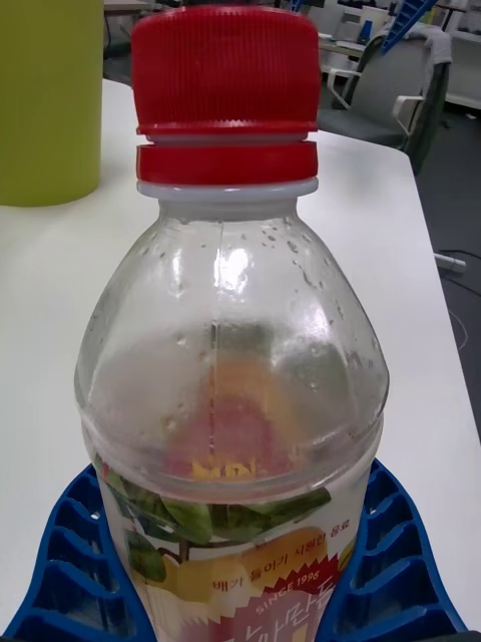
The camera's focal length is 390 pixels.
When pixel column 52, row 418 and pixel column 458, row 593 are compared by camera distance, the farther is pixel column 52, row 418.
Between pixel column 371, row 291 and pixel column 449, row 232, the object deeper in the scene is pixel column 449, row 232.
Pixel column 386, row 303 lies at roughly 39.3 cm from the camera.
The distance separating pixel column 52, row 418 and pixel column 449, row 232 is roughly 266.8 cm.
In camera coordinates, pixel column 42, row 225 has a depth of 40.8 cm.
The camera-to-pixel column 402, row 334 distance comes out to 36.2 cm.
